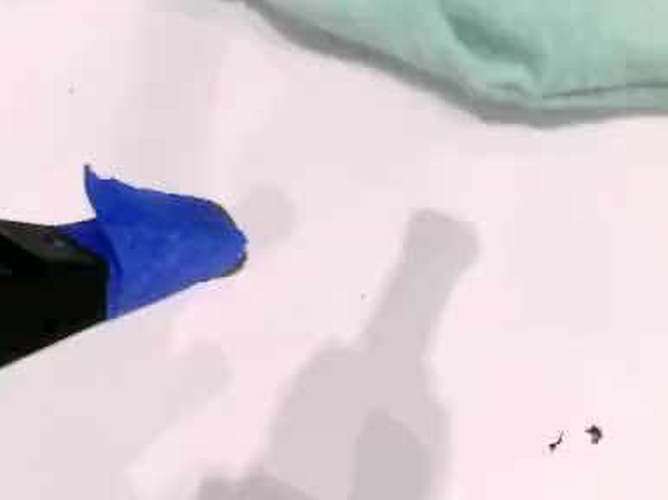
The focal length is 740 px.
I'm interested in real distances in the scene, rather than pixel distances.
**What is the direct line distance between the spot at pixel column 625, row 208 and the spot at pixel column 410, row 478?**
8 centimeters

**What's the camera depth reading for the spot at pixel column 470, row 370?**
17 centimeters

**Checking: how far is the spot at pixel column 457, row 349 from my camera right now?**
17 centimeters

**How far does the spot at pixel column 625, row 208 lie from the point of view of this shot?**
17 centimeters

